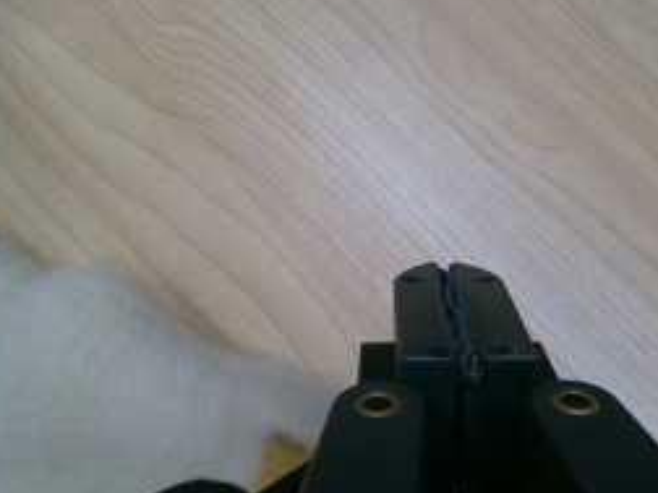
<question>Estimate depth: point (445, 134). Measure in mm.</question>
<answer>201</answer>
<question>What is the direct line distance between point (27, 181) and point (416, 152) (mm)?</question>
<answer>134</answer>
<question>Let me know the depth of point (497, 165). Measure in mm.</question>
<answer>193</answer>
<question>Given 300 millimetres, is point (594, 16) nearer the camera than that?</question>
<answer>yes</answer>
<question>Distance of point (27, 181) from the lens (mm)?</question>
<answer>207</answer>
